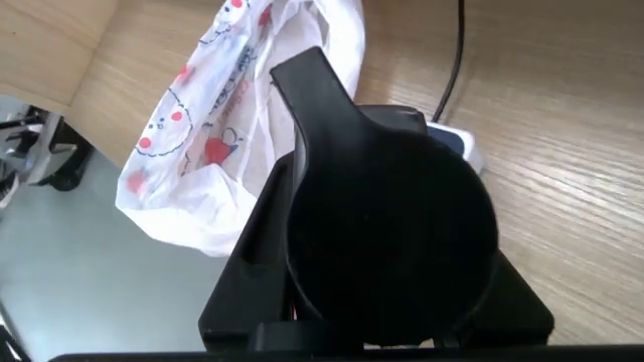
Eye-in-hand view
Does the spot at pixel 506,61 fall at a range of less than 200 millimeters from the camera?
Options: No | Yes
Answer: No
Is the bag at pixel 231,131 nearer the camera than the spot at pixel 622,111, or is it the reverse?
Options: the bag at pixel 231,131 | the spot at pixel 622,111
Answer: the spot at pixel 622,111
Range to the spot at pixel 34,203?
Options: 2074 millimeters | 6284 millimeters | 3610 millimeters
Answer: 2074 millimeters
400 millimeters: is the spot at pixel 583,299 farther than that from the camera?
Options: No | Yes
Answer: No
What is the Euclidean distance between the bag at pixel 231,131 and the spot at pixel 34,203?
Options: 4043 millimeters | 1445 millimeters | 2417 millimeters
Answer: 2417 millimeters
